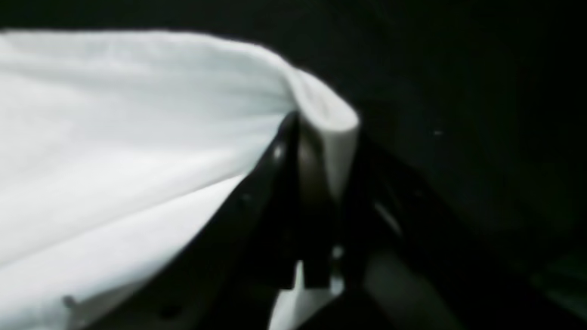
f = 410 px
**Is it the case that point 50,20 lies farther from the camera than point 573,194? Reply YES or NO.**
YES

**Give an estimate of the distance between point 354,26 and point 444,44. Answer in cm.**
5.6

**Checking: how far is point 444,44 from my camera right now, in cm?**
24.3

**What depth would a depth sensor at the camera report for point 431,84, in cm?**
23.6

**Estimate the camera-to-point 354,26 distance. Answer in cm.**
24.8

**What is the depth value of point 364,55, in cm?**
24.2

